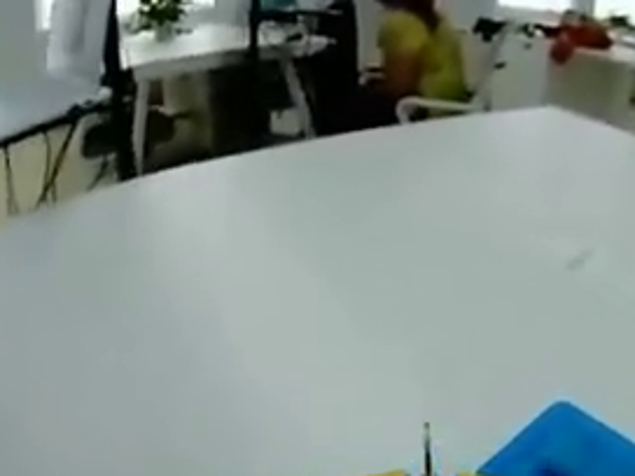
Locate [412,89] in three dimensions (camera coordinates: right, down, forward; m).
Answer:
(0.361, -0.591, 1.874)

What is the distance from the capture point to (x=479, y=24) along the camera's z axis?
10.286 ft

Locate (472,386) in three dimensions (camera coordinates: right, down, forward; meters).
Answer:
(0.105, 0.105, 0.321)

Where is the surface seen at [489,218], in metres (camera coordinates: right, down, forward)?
(0.196, -0.023, 0.542)

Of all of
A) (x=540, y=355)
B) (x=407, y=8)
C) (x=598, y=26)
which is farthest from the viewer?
(x=598, y=26)

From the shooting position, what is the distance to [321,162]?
2.348 feet

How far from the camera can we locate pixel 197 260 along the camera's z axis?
1.592 ft

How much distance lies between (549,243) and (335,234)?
0.761ft

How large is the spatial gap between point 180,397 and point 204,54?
1902 mm

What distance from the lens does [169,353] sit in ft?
1.206

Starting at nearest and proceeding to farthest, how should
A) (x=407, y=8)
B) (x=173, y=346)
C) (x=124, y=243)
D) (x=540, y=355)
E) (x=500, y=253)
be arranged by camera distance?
(x=540, y=355) < (x=173, y=346) < (x=500, y=253) < (x=124, y=243) < (x=407, y=8)

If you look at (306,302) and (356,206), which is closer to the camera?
(306,302)

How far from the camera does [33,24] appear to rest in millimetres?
3356

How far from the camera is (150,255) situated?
1.628ft

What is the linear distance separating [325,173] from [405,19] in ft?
4.489

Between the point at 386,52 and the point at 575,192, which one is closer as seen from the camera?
the point at 575,192

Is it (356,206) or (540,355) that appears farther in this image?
(356,206)

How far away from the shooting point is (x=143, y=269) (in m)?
0.475

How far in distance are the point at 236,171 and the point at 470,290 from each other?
0.393 m

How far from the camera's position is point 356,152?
747 millimetres

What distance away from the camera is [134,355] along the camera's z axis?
0.364m

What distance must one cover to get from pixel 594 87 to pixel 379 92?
1814mm

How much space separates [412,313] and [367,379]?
0.275 feet
